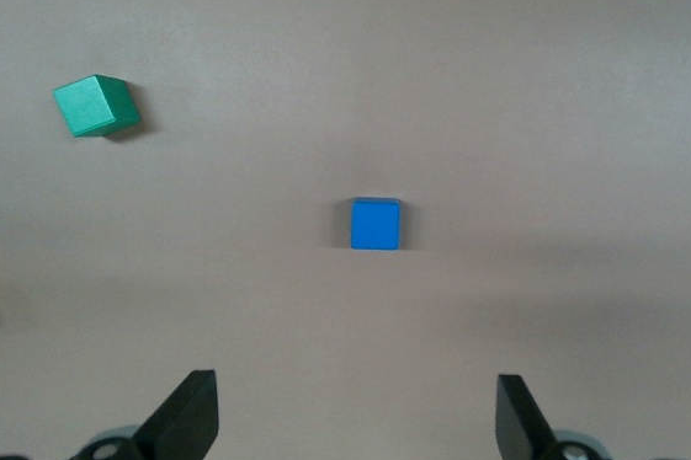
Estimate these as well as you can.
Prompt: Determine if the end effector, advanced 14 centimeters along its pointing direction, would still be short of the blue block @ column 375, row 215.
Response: Yes.

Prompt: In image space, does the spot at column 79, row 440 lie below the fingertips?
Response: Yes.

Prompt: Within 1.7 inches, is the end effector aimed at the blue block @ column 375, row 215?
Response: Yes.

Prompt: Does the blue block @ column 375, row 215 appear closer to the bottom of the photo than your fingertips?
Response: No.

